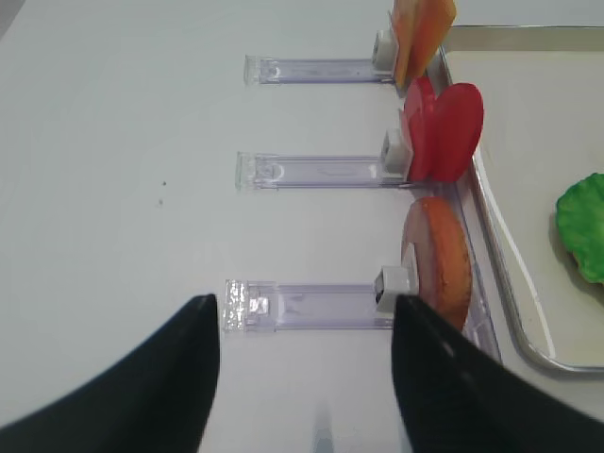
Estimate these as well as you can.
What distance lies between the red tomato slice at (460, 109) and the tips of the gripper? 10.2 in
